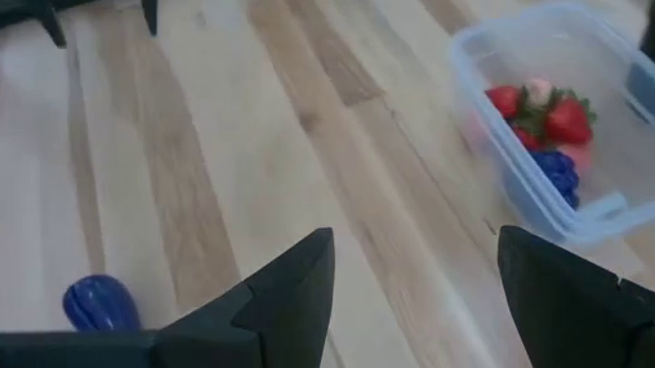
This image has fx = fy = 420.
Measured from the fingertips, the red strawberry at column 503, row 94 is 261 mm away.
